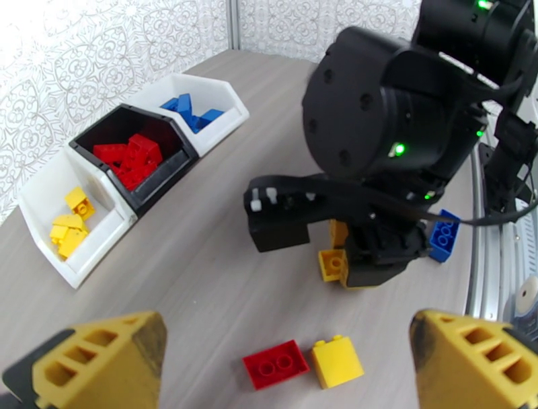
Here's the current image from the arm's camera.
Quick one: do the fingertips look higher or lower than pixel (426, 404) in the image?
Higher
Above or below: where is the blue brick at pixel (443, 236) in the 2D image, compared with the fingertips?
Above
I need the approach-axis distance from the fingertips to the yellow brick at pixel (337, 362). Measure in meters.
Roughly 0.050 meters
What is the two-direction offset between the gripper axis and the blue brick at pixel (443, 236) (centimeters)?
Right: 18.8 centimeters; down: 9.1 centimeters
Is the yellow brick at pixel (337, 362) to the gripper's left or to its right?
Right
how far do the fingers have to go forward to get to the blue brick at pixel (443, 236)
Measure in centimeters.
Roughly 17.5 centimeters
